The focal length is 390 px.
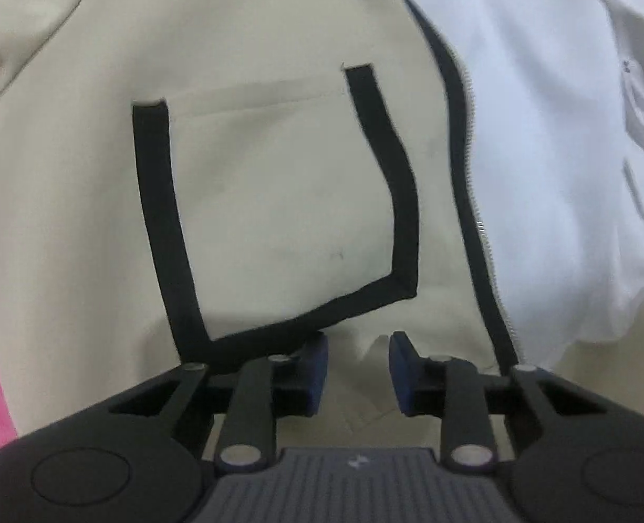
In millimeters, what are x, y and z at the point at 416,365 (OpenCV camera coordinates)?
(26, 29, 104)

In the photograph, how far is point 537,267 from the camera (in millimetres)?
173

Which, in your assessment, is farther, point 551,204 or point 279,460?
point 551,204

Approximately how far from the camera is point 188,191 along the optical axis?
0.145 metres

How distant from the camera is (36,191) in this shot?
129mm

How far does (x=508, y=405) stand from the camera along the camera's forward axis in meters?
0.087

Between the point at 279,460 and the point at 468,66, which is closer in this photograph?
the point at 279,460

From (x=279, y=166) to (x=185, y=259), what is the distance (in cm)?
5.3

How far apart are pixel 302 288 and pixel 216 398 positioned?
6.9 centimetres

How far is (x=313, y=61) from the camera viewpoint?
0.517 feet

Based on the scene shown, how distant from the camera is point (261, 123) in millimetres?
152

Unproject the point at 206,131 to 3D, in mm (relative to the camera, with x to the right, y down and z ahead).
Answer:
(-47, -51, 146)

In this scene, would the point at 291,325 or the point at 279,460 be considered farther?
the point at 291,325

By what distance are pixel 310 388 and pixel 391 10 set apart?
0.585 ft

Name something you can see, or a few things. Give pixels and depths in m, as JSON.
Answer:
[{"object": "cream zip jacket", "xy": [259, 185], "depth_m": 0.152}]

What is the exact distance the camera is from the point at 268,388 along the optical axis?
0.288ft

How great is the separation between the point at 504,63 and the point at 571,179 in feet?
0.245

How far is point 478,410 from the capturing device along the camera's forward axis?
0.074 metres
